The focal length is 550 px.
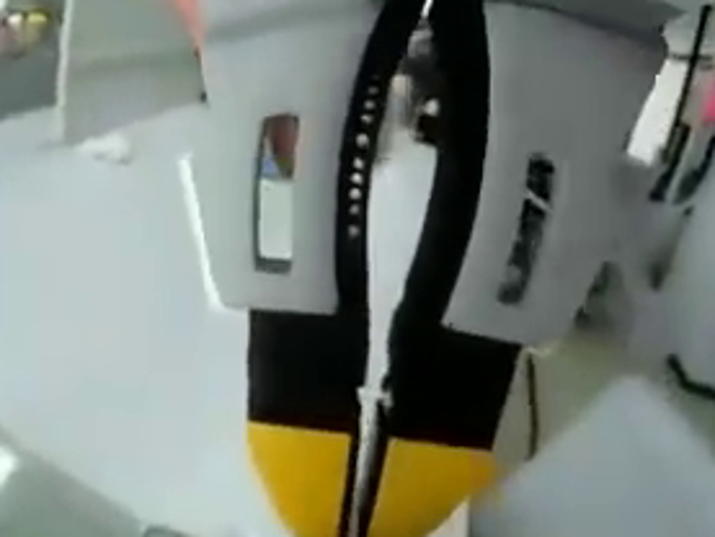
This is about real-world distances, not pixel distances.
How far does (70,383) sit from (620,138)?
444 millimetres

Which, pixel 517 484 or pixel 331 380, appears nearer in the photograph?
pixel 331 380

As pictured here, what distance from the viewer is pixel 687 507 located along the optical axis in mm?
233

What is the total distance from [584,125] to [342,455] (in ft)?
0.254

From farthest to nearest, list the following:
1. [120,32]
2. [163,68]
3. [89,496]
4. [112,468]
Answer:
[163,68] → [120,32] → [112,468] → [89,496]

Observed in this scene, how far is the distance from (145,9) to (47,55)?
41.9 centimetres

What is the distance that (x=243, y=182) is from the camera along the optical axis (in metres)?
0.093

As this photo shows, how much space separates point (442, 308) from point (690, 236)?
291.3 centimetres

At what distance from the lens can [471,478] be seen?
0.104 m

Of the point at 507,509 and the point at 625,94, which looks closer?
the point at 625,94

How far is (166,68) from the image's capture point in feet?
4.550

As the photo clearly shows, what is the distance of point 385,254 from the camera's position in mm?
810

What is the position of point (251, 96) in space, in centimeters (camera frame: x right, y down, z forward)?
(-1.8, -3.0, 8.9)

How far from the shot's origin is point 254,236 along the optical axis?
0.313 feet

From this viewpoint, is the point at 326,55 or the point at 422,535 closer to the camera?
the point at 326,55

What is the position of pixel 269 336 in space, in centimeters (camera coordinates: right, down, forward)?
(-1.6, 1.3, 10.2)

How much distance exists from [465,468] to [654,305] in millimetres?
3018

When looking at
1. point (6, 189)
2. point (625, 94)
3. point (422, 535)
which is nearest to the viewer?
point (625, 94)

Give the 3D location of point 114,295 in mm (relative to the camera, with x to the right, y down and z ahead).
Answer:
(-260, 23, 552)

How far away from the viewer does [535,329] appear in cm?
9.7

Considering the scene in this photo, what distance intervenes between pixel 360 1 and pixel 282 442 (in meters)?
0.083

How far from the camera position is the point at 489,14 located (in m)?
0.081

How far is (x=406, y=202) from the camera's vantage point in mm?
1086
